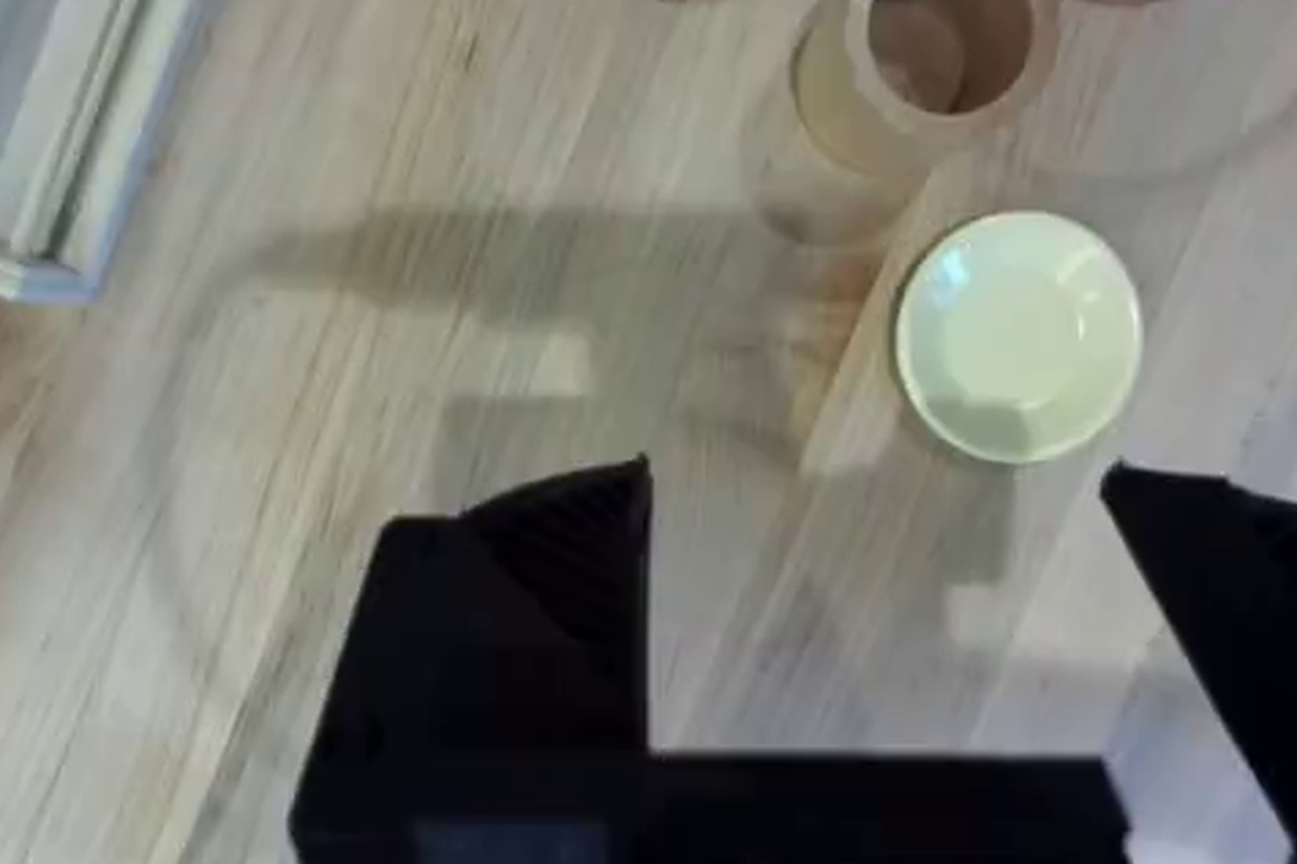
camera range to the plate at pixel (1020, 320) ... 32.1 cm
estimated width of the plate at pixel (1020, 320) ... 8.0 cm
